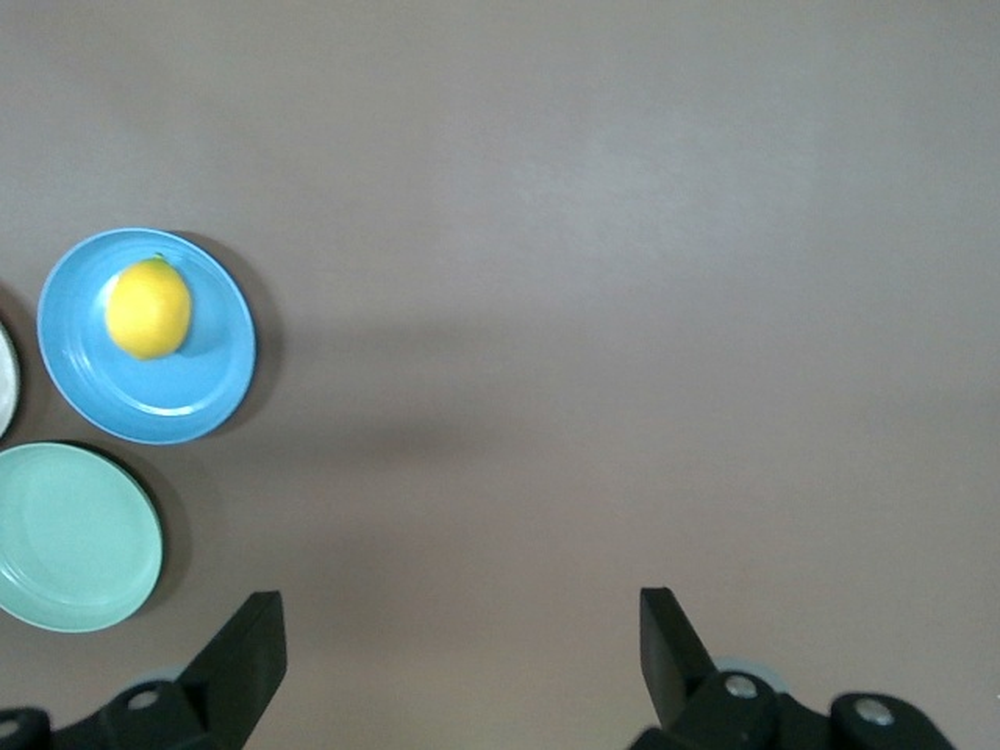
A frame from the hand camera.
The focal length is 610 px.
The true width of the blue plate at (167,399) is 19 cm.
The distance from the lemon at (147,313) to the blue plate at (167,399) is 10 cm.
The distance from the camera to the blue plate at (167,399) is 57 cm.
